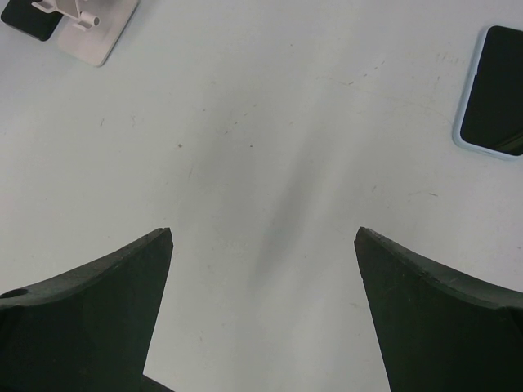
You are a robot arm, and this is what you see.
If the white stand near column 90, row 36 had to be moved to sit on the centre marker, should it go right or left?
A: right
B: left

A: right

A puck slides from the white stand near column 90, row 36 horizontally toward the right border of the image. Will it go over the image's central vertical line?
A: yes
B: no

A: yes

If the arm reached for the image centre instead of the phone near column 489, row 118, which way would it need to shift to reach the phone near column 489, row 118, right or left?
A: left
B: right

B: right

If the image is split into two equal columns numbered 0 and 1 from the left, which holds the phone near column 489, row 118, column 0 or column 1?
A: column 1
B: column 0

A: column 1

